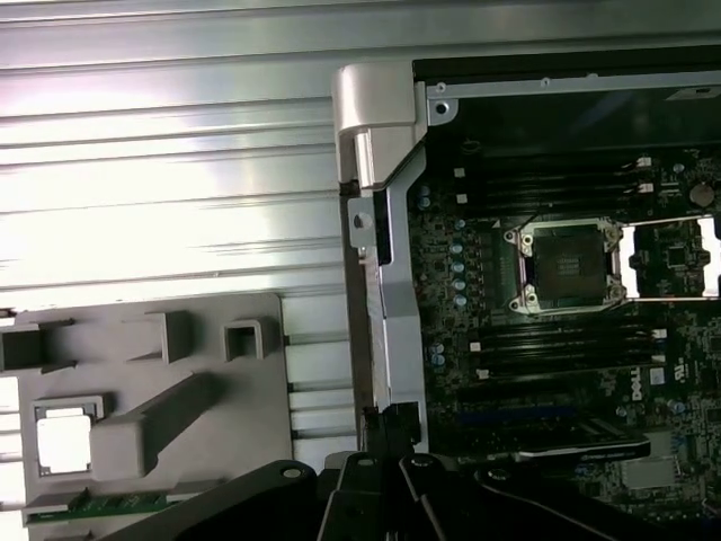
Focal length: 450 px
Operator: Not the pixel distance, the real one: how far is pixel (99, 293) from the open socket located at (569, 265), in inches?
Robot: about 15.2 inches
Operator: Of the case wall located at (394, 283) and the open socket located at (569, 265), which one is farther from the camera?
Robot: the open socket
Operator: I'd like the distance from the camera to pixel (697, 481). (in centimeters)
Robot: about 36.2 centimeters
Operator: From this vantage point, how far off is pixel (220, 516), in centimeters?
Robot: about 8.7 centimeters
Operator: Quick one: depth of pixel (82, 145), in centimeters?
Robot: about 37.0 centimeters
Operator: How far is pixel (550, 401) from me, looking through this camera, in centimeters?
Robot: about 35.9 centimeters
